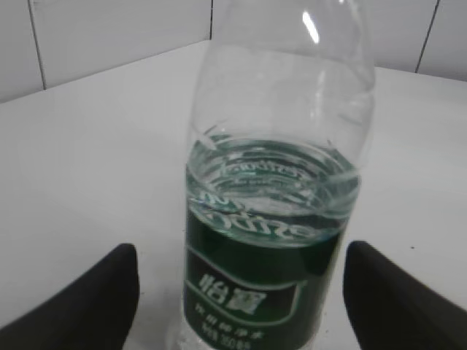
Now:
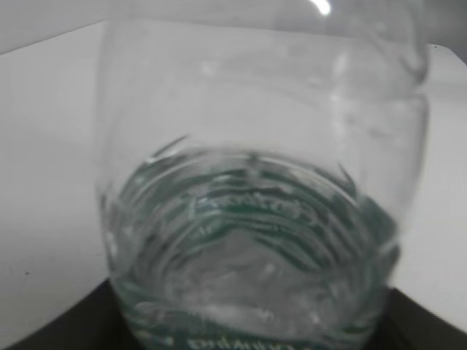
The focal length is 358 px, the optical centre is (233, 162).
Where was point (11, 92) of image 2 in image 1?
[107, 110]
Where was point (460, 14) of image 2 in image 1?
out of view
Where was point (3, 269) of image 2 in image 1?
hidden
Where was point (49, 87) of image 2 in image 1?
[140, 108]
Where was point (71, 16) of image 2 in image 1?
[162, 39]
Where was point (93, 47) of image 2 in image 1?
[179, 70]
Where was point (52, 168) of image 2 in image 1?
[141, 192]
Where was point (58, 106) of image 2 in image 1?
[147, 128]
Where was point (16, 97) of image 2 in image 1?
[111, 115]
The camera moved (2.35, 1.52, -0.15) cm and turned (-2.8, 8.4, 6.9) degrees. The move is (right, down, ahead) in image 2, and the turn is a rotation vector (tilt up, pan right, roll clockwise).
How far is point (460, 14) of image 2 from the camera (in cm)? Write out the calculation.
Match in image 1: out of view, so can't triangulate
Depth by eye ≈ 56.6 cm
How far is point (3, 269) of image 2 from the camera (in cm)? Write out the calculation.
Match in image 1: hidden, so can't triangulate
Depth by eye ≈ 17.4 cm
